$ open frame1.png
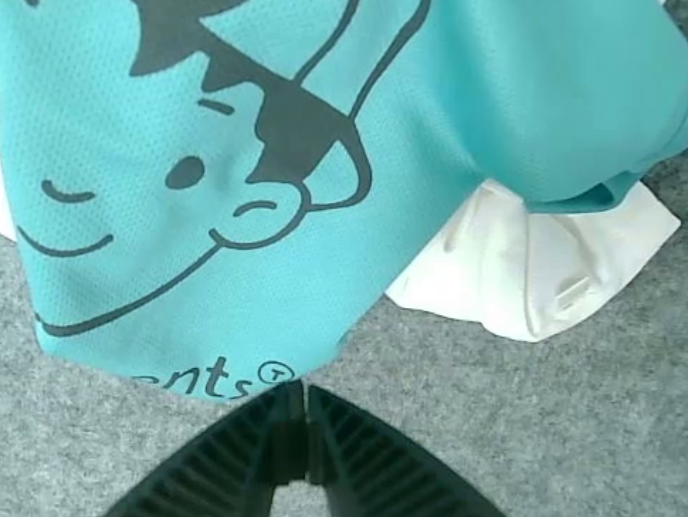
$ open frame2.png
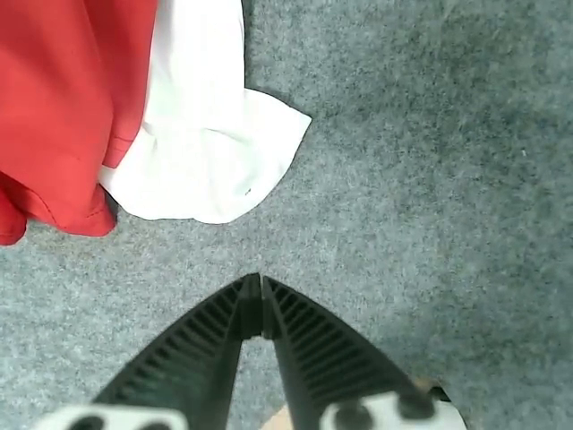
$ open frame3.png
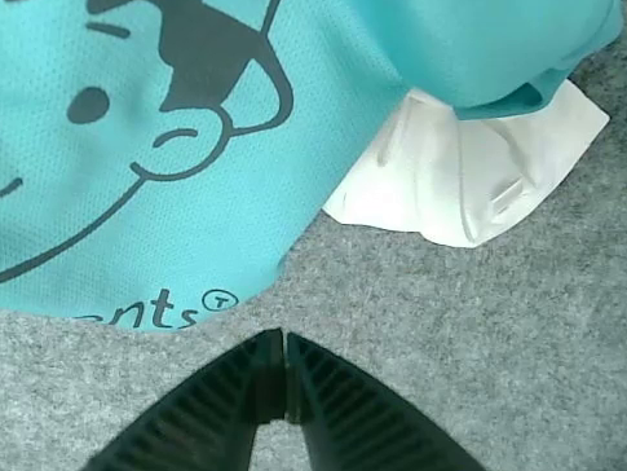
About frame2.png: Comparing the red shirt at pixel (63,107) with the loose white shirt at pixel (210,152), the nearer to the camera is the red shirt.
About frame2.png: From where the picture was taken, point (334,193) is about 9 inches away.
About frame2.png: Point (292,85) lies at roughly 8 inches from the camera.
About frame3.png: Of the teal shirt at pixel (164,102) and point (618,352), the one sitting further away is point (618,352).
